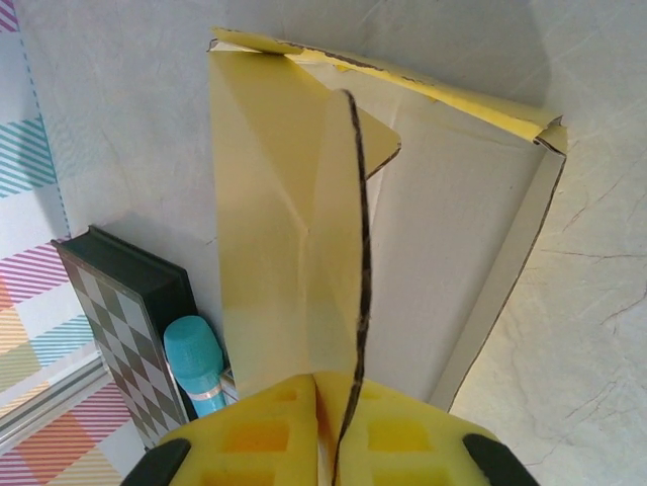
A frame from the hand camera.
Q1. What's the depth of the point at 198,359 in this frame?
A1. 33.3 cm

Q2. Please tell me the depth of the point at 638,130 as seen from the camera.
A2. 11.8 cm

Q3. Depth estimate for the point at 183,129, please.
A3. 25.9 cm

Q4. please estimate depth for the point at 556,95
A4. 12.7 cm

Q5. Distance of the point at 38,365 from the lens?
A5. 64.8 cm

